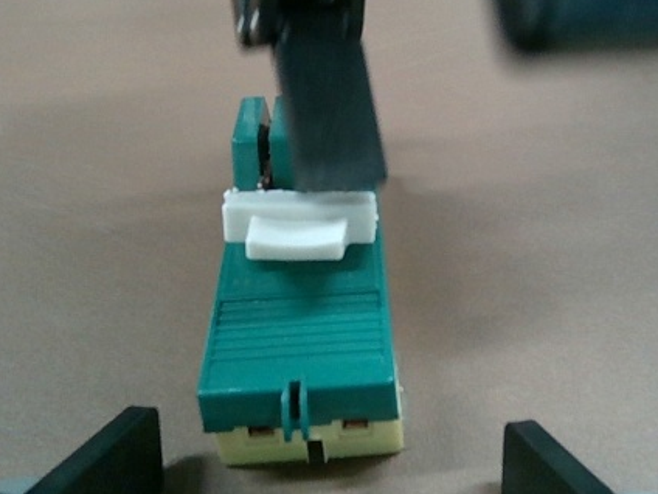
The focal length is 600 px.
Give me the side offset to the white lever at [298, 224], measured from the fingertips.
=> 0.8cm left
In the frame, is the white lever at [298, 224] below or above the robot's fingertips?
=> above
